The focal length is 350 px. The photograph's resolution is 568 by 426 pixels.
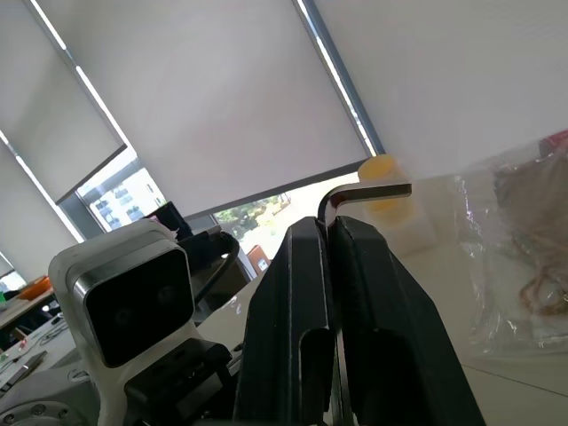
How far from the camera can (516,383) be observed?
250 mm

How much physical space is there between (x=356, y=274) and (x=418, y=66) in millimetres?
788

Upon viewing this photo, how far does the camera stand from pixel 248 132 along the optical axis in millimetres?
1120

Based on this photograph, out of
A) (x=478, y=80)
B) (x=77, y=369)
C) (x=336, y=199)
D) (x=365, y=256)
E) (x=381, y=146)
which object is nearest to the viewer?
(x=365, y=256)

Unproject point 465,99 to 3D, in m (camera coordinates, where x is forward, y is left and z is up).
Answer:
(0.708, -0.378, 0.230)

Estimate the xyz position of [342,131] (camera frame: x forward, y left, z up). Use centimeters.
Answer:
(94.9, -16.9, 21.9)

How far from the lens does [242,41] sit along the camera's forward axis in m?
0.959

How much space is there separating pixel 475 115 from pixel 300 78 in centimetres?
43.4

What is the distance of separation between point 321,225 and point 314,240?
13 millimetres

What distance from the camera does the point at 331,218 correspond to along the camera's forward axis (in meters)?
0.095

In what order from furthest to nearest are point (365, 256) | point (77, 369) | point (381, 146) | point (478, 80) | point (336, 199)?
point (381, 146) > point (478, 80) > point (77, 369) > point (336, 199) > point (365, 256)

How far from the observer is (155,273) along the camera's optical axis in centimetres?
14.2

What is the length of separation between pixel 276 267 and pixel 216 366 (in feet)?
0.304

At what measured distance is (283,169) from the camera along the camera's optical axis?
3.706ft

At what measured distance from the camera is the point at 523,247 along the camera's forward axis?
0.325 m

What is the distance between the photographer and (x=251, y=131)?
3.644ft

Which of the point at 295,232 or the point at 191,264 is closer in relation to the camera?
the point at 295,232

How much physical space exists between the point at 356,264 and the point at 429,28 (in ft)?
2.485

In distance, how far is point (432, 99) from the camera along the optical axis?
758mm

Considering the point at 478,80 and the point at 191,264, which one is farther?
the point at 478,80

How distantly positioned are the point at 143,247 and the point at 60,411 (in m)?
0.109

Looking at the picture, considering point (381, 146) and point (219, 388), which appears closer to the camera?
point (219, 388)

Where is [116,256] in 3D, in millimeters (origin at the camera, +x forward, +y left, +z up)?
(137, 64, -17)
